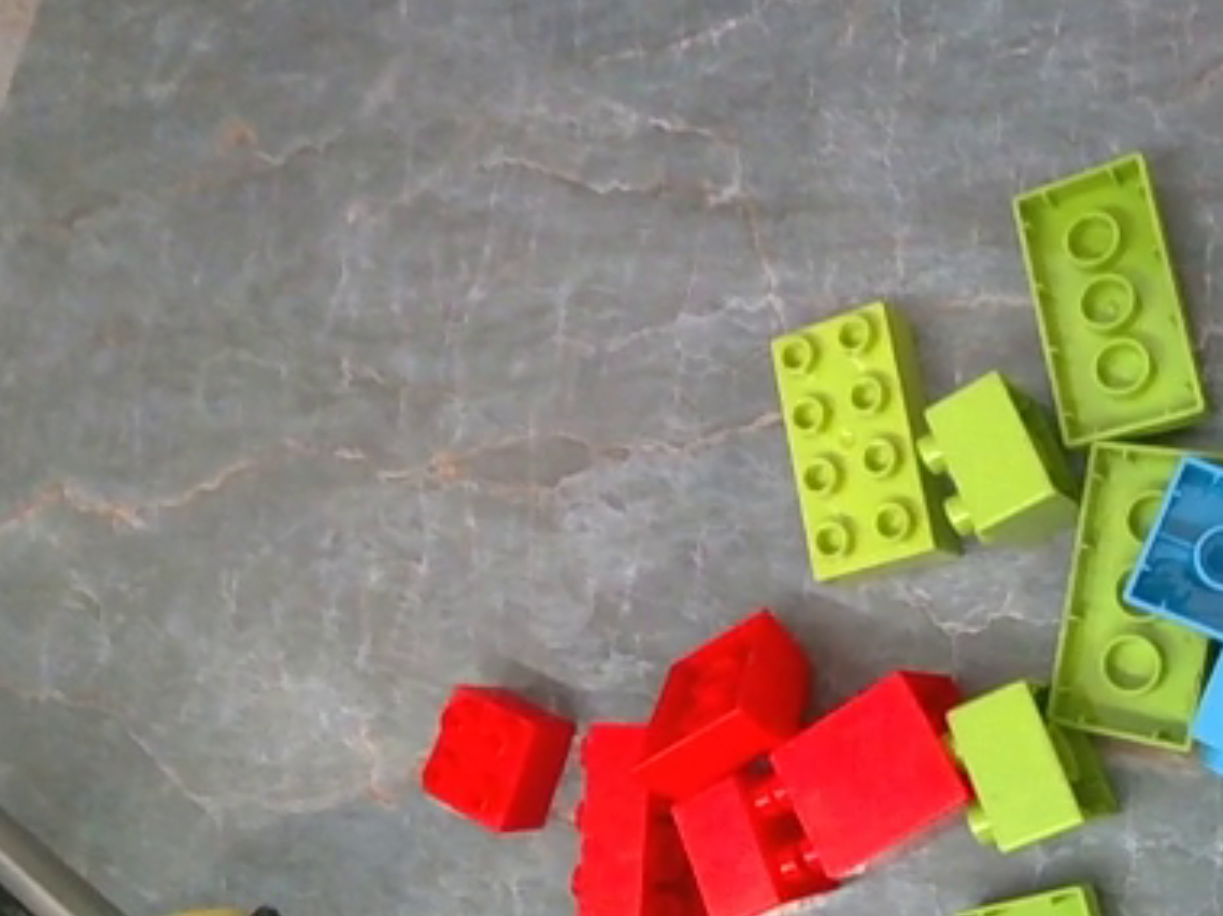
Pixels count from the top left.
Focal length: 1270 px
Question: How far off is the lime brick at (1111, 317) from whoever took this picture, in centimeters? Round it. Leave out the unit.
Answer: 29

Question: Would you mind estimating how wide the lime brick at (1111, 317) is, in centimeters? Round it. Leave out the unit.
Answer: 3

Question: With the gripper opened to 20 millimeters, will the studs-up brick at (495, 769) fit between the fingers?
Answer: No

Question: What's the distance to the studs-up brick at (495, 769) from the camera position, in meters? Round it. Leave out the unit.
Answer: 0.34

